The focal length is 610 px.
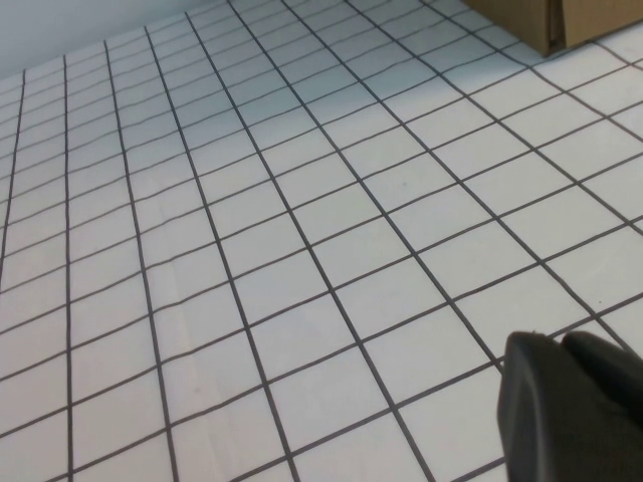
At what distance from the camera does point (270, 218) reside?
0.368 m

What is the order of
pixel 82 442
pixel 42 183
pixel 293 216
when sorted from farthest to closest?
pixel 42 183 → pixel 293 216 → pixel 82 442

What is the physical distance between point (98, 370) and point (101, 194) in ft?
0.541

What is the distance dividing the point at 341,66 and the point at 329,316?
0.257m

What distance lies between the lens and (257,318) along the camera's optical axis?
0.311m

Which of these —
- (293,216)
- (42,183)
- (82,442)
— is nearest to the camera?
(82,442)

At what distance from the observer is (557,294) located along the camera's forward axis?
0.276 meters

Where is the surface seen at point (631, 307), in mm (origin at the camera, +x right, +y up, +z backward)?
(135, -25, -262)

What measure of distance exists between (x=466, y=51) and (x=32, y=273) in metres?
0.338

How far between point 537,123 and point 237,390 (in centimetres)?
23.7

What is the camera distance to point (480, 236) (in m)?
0.314

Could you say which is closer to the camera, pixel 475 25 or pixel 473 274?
pixel 473 274

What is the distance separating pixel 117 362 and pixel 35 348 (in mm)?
56

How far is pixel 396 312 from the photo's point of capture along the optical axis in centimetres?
29.1

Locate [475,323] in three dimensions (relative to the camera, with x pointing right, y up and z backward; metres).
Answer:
(0.072, -0.034, -0.275)

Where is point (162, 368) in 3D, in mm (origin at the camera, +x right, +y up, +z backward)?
(-76, -59, -303)

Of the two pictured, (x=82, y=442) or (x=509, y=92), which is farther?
(x=509, y=92)

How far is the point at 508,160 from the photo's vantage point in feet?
1.152

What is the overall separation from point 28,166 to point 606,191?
1.390ft

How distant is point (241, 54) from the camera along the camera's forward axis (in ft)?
1.801

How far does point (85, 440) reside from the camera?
283 millimetres

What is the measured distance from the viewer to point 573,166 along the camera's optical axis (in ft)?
1.097

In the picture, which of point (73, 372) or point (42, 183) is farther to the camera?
point (42, 183)
